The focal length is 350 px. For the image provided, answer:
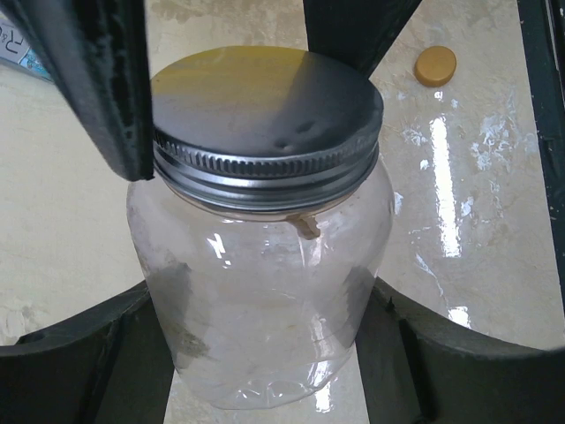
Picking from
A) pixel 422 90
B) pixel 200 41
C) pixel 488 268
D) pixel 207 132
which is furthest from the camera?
pixel 200 41

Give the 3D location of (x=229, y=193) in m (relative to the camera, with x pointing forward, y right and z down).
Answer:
(0.063, -0.011, -0.004)

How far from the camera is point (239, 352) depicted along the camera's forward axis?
9.7 cm

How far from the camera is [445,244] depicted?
13.32 inches

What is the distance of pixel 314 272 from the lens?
0.076 metres

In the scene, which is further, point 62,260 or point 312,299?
point 62,260

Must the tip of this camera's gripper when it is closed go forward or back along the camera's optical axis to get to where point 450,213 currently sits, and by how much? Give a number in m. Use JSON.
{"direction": "forward", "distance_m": 0.192}

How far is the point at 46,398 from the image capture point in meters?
0.061

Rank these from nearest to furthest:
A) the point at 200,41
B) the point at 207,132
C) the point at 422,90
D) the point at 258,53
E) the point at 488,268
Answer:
the point at 207,132, the point at 258,53, the point at 488,268, the point at 422,90, the point at 200,41

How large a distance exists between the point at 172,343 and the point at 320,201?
0.230 ft

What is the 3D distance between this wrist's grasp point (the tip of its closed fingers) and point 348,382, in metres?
0.251

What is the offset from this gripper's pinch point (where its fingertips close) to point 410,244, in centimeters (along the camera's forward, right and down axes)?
(19.7, 13.1, 0.5)

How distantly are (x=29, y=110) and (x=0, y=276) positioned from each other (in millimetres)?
223

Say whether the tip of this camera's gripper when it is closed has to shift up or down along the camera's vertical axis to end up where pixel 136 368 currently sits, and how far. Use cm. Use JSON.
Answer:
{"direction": "down", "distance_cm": 1.9}

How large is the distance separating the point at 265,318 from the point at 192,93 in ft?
0.177

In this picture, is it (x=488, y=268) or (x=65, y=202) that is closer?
(x=488, y=268)

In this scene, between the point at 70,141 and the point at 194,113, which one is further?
the point at 70,141

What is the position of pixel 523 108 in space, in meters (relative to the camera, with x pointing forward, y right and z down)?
(0.337, 0.233, -0.106)

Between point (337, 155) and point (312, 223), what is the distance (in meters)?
0.016

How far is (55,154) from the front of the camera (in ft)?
1.458

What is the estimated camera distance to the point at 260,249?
0.070 meters

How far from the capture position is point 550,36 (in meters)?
0.339

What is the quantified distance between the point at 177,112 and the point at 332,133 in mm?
31

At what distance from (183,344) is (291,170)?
6.8 cm

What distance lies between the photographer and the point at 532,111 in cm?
33.5

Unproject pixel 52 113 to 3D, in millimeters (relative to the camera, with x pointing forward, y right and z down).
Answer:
(452, -313, -135)

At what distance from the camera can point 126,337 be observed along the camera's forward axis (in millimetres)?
90
